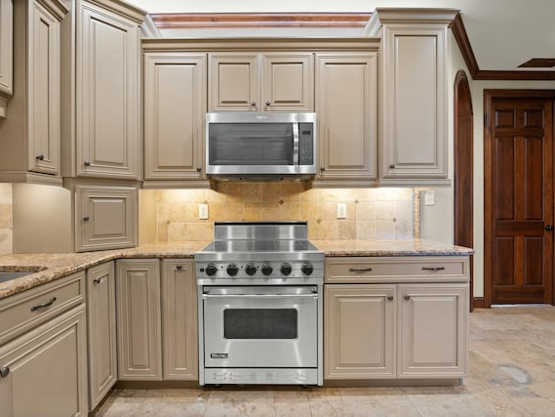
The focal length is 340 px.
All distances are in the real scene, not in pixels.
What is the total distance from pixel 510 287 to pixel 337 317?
2951 mm

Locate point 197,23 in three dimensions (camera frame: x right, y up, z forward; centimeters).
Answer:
(-67, 153, 283)

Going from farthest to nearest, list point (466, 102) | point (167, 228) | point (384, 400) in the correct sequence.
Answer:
point (466, 102), point (167, 228), point (384, 400)

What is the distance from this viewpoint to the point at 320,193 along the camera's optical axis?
9.27ft

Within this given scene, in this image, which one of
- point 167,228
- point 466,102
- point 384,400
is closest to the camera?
point 384,400

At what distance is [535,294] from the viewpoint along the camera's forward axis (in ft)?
13.3

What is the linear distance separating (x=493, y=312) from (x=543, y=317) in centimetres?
45

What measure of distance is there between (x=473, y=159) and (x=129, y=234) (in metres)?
3.56

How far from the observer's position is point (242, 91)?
8.08 ft

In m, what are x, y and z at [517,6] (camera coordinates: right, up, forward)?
(1.79, 1.51, 2.62)

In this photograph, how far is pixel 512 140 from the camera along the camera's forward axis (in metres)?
3.95

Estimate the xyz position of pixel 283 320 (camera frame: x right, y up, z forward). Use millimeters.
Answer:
(35, -705, 2154)

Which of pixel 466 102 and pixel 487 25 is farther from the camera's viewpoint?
pixel 466 102

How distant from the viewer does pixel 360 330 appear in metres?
2.18

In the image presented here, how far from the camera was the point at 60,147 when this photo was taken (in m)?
2.02

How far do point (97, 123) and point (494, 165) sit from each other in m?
3.99

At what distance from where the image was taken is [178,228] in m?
2.77

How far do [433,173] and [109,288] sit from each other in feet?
7.44

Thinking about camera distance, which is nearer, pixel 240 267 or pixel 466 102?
pixel 240 267

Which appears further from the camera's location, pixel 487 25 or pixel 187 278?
pixel 487 25

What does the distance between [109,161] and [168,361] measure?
4.37 feet

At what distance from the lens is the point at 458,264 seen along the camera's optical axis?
2194mm

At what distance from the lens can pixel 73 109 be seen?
202cm
